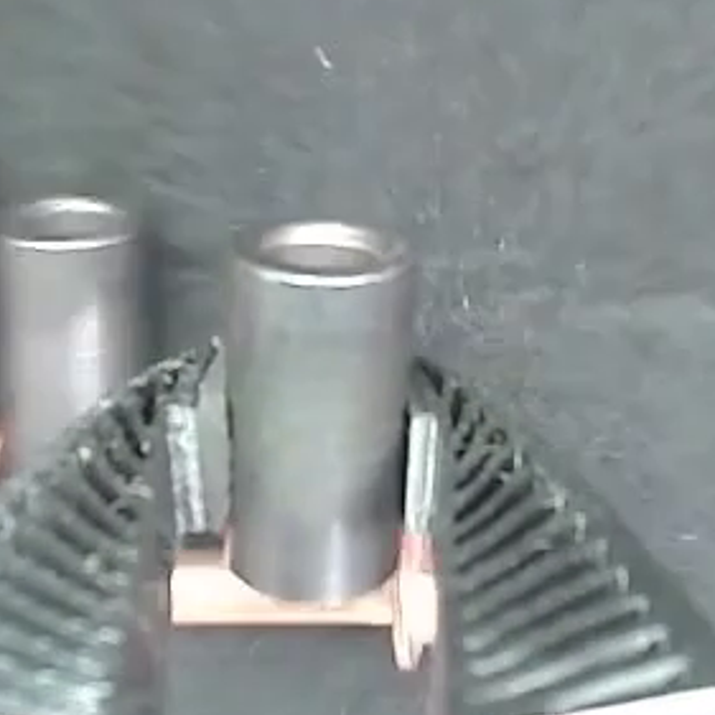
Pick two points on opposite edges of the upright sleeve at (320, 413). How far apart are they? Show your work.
Real size ≈ 1.8 cm
Edges: (230, 413), (403, 413)
Size in pixels = 403 − 230 = 173 px
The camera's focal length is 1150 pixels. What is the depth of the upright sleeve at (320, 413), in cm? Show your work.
Distance = focal length × real size ÷ size in pixels = 1150 × 1.8 ÷ 173 = 12.0 cm
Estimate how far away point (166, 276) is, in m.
0.16
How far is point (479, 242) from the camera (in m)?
0.16
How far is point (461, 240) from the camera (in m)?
0.16
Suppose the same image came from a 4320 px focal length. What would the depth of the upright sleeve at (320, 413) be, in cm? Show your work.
Distance = focal length × real size ÷ size in pixels = 4320 × 1.8 ÷ 173 = 44.9 cm
